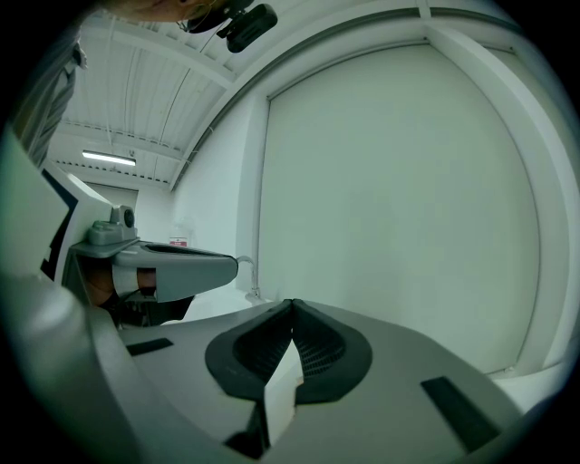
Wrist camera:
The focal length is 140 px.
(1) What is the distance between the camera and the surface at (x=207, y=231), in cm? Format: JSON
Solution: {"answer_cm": 109.4}
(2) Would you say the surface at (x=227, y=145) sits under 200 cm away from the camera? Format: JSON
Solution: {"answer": true}
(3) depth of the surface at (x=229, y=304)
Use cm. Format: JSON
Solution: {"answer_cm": 62.6}
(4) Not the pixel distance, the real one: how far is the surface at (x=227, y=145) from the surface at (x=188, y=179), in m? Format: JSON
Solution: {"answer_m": 1.565}
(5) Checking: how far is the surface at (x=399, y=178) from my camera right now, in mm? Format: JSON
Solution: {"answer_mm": 467}
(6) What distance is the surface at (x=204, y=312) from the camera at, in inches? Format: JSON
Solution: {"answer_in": 24.0}
